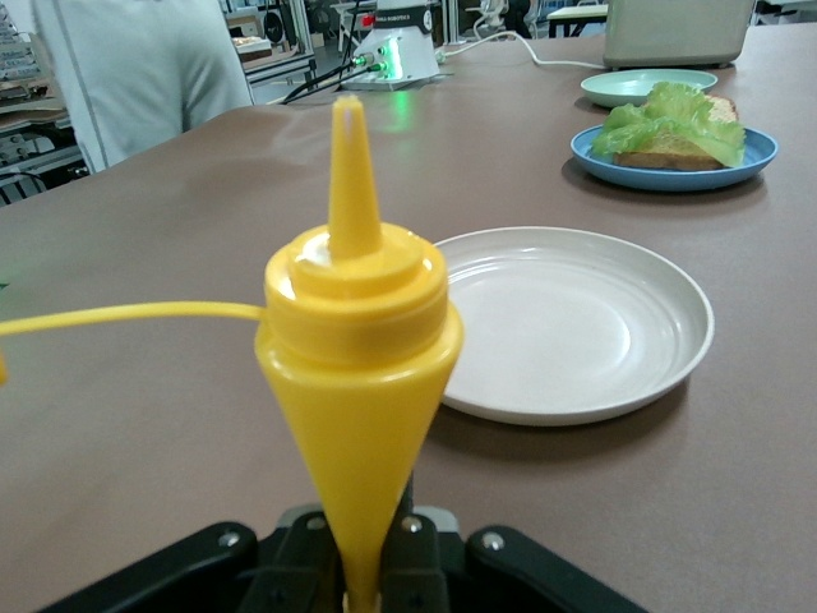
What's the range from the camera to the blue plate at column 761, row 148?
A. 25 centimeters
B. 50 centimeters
B
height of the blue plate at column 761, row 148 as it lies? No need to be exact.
2 centimeters
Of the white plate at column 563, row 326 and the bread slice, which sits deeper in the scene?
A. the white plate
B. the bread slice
B
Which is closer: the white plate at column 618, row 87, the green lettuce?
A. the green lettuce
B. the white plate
A
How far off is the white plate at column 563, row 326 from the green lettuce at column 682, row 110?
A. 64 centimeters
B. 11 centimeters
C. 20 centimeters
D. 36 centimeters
D
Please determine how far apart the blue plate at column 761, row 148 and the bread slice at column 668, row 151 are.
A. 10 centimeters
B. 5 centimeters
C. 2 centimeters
A
